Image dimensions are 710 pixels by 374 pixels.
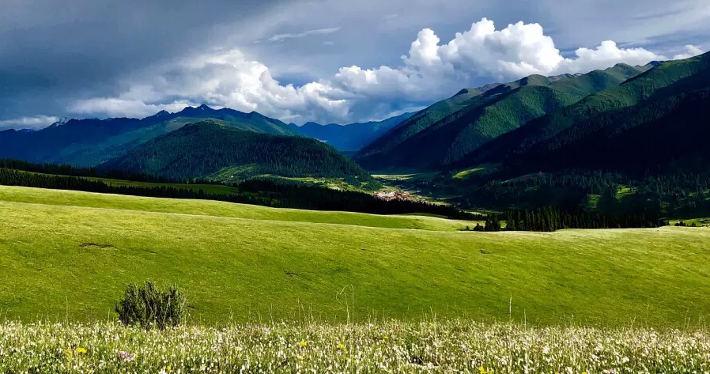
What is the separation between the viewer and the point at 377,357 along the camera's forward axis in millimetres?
9432

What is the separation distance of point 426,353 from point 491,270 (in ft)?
154

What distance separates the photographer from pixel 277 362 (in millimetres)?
8507

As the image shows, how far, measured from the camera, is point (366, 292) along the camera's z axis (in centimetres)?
4319

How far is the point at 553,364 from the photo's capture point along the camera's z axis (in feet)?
30.5

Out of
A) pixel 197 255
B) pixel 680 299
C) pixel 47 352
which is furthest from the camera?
pixel 680 299

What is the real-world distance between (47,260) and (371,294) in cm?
2888

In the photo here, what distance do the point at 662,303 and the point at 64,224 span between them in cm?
6750

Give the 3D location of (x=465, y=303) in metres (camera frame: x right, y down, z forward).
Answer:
(10.58, 11.37, 44.13)

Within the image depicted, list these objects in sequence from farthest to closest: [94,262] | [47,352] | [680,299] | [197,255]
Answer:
[680,299] > [197,255] > [94,262] > [47,352]

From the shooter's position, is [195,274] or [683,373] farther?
[195,274]

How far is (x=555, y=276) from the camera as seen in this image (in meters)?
56.6

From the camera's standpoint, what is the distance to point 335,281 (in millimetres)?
44557

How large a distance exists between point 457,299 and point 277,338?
35992 millimetres

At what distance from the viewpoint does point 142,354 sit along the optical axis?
8.66m

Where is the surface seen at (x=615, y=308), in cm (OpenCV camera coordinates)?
(2741, 1296, 4917)

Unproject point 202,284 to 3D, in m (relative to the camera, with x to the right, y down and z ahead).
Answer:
(-13.43, 8.54, 37.88)

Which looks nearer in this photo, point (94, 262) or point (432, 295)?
point (94, 262)

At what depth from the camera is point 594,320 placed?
43.4 m

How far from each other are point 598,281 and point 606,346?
51383 mm

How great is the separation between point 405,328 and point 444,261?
4134 centimetres

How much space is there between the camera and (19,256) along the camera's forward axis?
3585 cm

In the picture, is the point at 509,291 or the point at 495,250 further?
the point at 495,250
